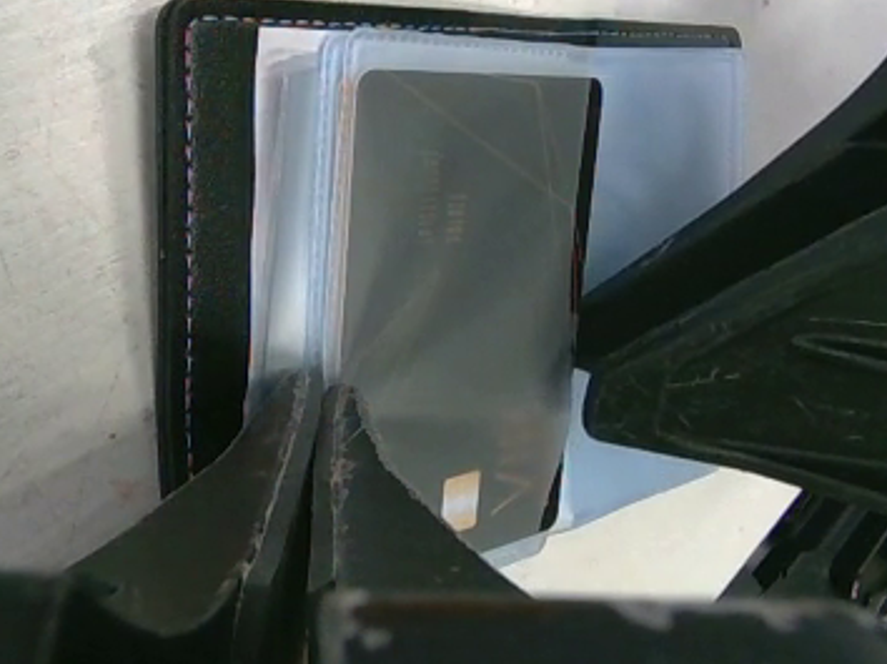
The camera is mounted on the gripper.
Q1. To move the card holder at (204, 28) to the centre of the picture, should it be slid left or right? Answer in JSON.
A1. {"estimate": "right"}

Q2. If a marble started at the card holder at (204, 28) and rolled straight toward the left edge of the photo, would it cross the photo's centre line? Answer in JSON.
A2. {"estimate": "no"}

